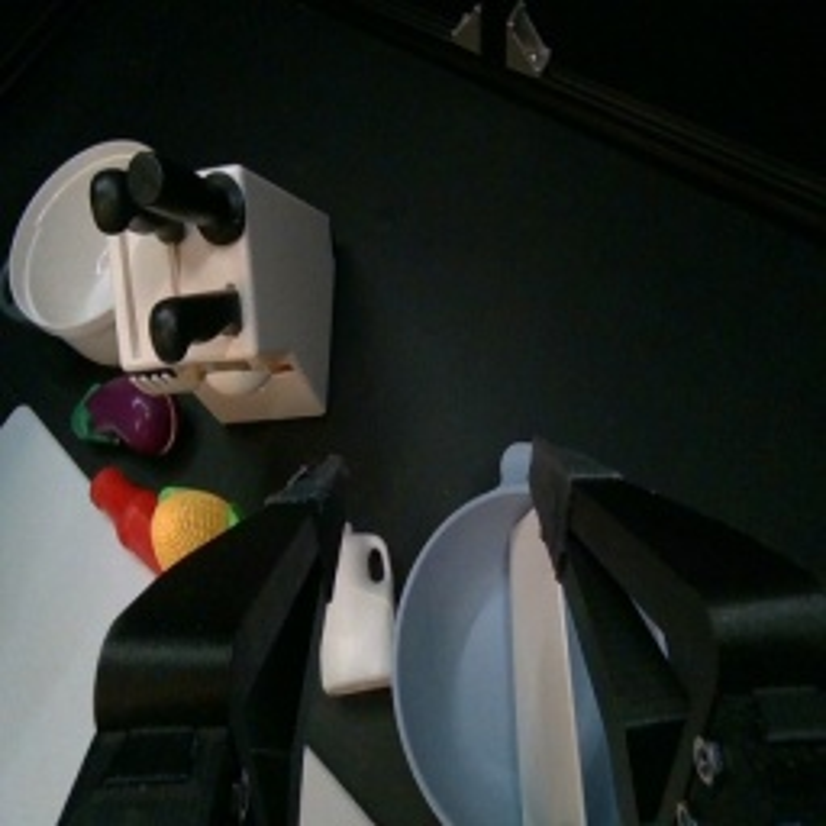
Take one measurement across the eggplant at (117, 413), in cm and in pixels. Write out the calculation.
Real size ≈ 8.2 cm
Opposite edges: (78, 404), (178, 427)
Size in pixels = √((178 − 78)² + (427 − 404)²) = 103 px
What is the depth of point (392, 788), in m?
0.282
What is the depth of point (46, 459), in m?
0.407
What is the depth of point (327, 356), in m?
0.384
